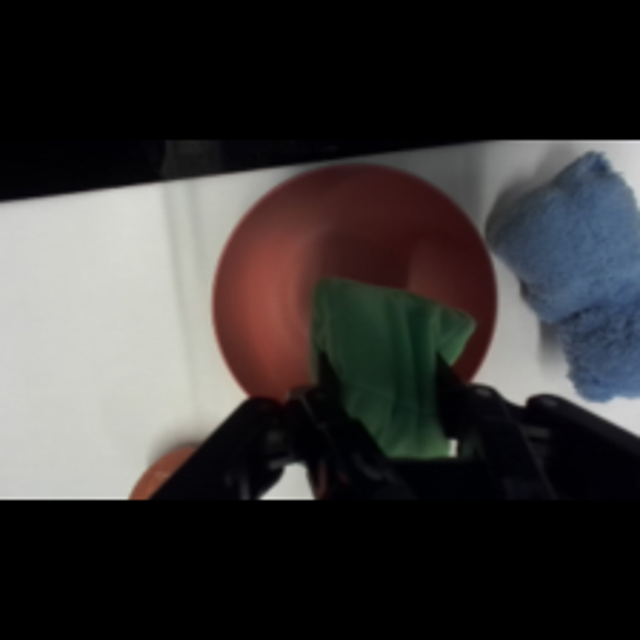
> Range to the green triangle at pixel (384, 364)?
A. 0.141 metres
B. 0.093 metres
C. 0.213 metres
A. 0.141 metres
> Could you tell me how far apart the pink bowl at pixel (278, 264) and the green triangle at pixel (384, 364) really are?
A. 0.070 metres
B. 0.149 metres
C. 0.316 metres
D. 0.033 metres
B. 0.149 metres
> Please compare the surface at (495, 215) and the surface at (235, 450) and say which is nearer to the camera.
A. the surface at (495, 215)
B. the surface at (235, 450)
B. the surface at (235, 450)
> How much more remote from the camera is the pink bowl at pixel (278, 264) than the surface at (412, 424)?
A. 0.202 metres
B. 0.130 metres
B. 0.130 metres
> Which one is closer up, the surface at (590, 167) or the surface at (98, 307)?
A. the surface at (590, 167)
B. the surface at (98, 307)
A. the surface at (590, 167)
